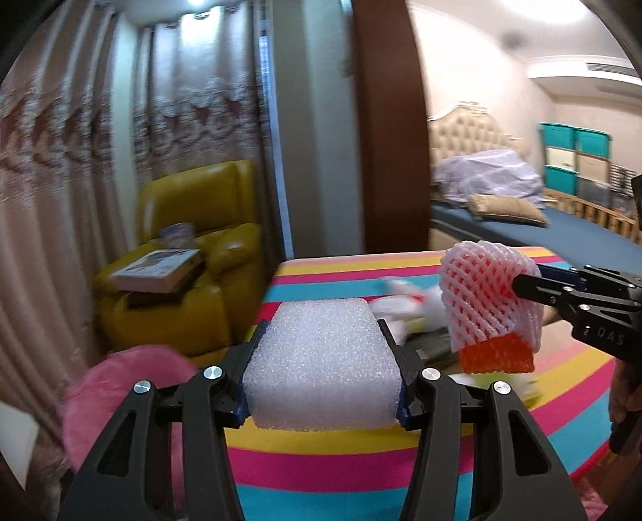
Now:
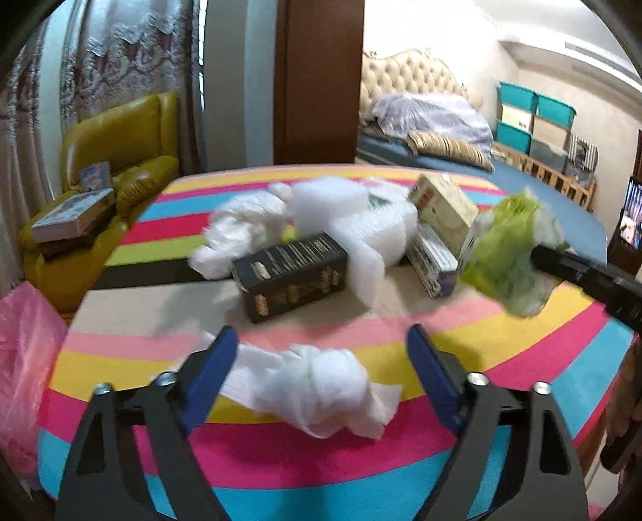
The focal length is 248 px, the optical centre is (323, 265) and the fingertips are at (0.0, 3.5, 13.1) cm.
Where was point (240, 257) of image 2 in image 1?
[400, 345]
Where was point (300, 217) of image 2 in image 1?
[429, 315]
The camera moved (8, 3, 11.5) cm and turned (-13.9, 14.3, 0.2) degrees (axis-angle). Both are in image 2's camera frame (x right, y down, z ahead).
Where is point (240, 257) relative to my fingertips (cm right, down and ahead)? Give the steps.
In image 1: (400, 345)
Lens distortion: too large to triangulate
Depth by eye: about 18.2 cm
Right of the camera: about -6.3 cm
Down from the camera: about -0.6 cm
From the fingertips = (right, down, depth) - fingertips = (-6.3, -0.6, 18.2) - (0.0, 3.5, 13.1) = (-6.3, -4.1, 5.1) cm
Between the fingers? no
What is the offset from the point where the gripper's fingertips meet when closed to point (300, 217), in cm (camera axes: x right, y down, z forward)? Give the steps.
In image 1: (429, 315)
Lens distortion: too large to triangulate
Depth by eye: about 22.8 cm
Right of the camera = (x - centre x) * depth / focal length = (300 - 323) * 22.8 / 248 = -2.1 cm
Down from the camera = (y - centre y) * depth / focal length = (217 - 265) * 22.8 / 248 = -4.4 cm
From the fingertips = (right, down, depth) - fingertips = (-2.1, -4.4, 22.8) - (0.0, 3.5, 13.1) = (-2.1, -7.9, 9.7) cm
Between the fingers? no
